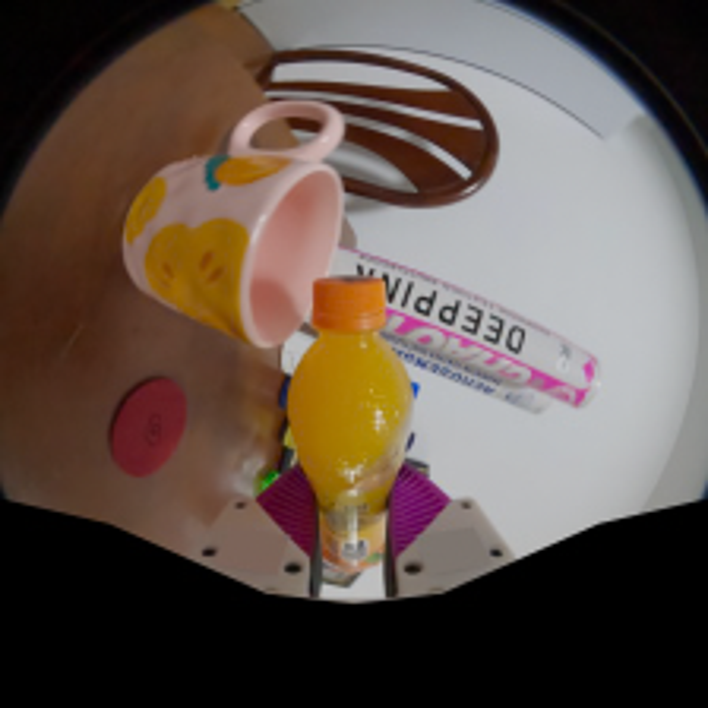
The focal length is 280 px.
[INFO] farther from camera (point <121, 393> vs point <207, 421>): point <207, 421>
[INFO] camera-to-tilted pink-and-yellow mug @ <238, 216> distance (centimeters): 8.0
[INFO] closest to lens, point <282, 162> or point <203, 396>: point <282, 162>
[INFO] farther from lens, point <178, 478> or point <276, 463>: point <276, 463>
